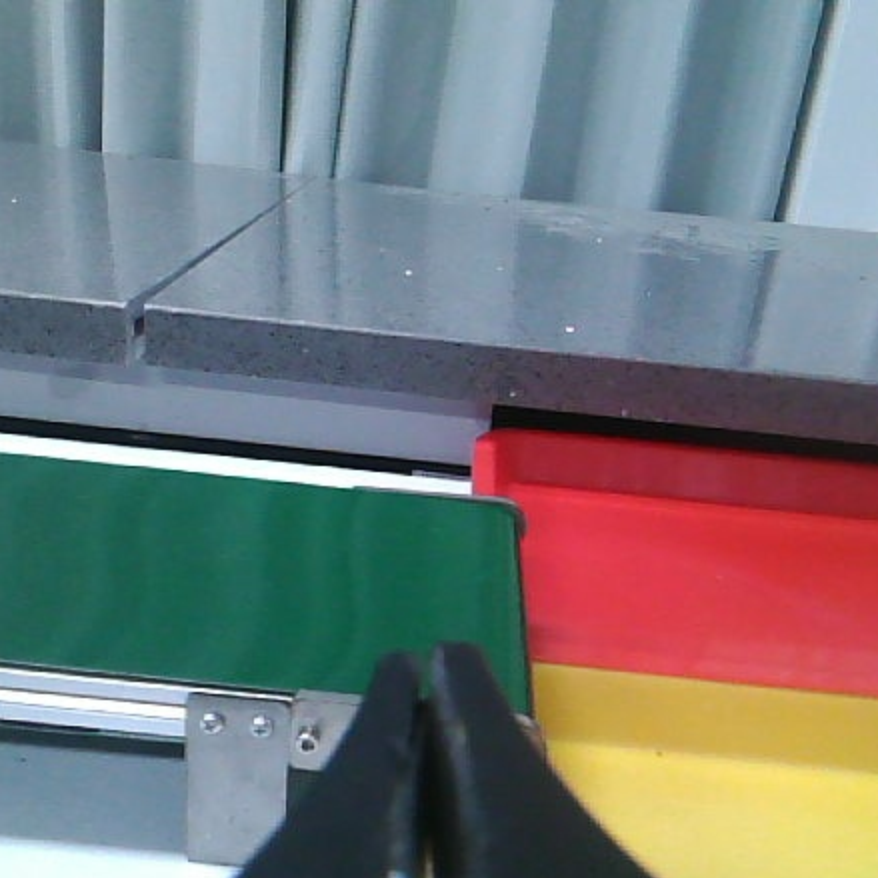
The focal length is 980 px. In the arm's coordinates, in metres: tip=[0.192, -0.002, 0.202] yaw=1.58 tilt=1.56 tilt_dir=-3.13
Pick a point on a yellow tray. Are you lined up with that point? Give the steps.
Yellow tray: at (831, 825)
Where the gripper would land, going straight down: below the picture
Gap right in the picture ≈ 0.159 m
Gap up in the picture ≈ 0.201 m
Picture right, in the arm's axes = (cos(yaw), sin(yaw)) = (cos(1.58), sin(1.58)) = (-0.009, 1.000)
Picture up, in the arm's axes = (-sin(yaw), cos(yaw)) = (-1.000, -0.009)
Move = gap right × picture right + gap up × picture up = 0.159 × (-0.009, 1.000) + 0.201 × (-1.000, -0.009) = (-0.202, 0.157) m
Goal = tip + move = (0.192, -0.002) + (-0.202, 0.157) = (-0.010, 0.155) m
Distance to move = √((-0.202)² + 0.157²) = 0.256 m
Lined up (within 0.02 m)? 0.256 ≥ 0.02, so no
